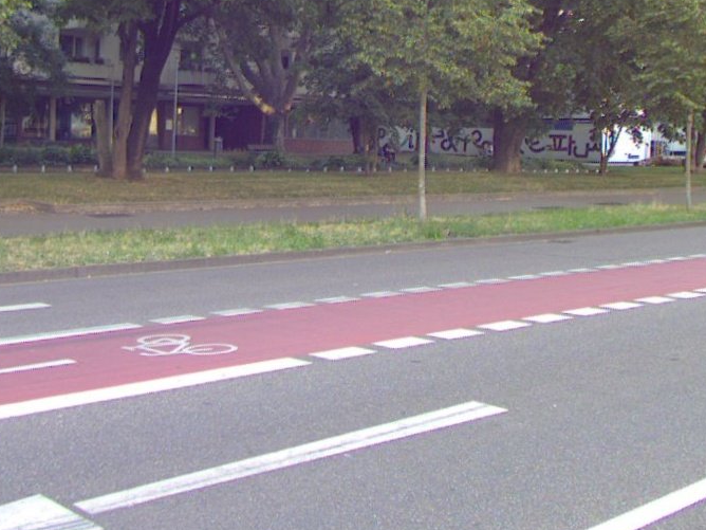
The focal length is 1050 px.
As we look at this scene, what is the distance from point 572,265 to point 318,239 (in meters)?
3.49

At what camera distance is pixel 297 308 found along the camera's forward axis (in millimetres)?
9803

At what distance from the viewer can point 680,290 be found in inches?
481

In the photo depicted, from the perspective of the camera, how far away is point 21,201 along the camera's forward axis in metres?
18.8

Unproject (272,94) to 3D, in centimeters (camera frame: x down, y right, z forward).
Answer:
(-828, -412, 5294)

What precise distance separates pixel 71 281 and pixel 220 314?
2.76 metres

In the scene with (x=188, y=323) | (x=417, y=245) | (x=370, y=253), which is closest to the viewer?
(x=188, y=323)

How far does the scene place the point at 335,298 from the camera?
10.5 m

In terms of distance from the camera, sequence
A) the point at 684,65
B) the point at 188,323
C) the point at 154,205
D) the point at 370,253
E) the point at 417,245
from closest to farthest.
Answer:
the point at 188,323, the point at 370,253, the point at 417,245, the point at 154,205, the point at 684,65

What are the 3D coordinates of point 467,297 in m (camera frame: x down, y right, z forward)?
(0.30, 1.11, 10.89)

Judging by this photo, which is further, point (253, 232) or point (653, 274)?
point (253, 232)

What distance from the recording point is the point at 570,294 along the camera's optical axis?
37.5 feet

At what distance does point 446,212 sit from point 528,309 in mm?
11499

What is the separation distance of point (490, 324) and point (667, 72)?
755 inches

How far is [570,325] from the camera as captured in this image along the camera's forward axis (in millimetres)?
9445

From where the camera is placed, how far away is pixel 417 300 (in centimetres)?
1056

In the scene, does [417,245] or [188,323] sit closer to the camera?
[188,323]

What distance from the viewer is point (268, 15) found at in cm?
2125

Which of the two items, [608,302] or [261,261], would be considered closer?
[608,302]

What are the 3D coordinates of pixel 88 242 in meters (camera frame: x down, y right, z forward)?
(-0.28, -3.72, 14.42)

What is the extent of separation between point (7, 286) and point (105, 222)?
611 cm

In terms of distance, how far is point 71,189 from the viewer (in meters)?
20.1

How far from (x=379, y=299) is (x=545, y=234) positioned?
9.47 metres
